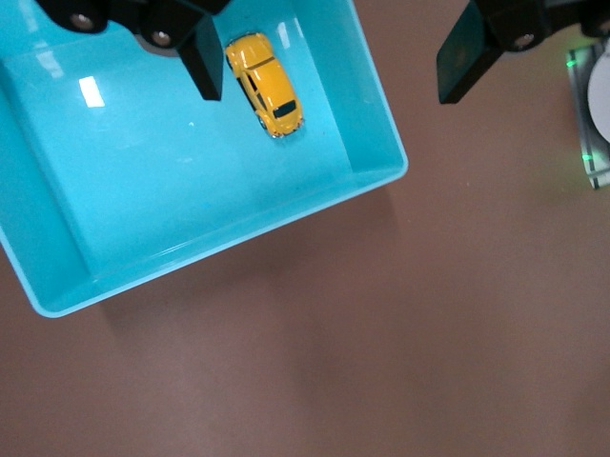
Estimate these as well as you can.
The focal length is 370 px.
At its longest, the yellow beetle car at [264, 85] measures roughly ten centimetres.
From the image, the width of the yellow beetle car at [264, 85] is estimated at five centimetres.
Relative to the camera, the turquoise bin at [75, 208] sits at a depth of thirty-five centimetres.
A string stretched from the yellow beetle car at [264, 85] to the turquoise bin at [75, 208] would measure twenty-two centimetres.
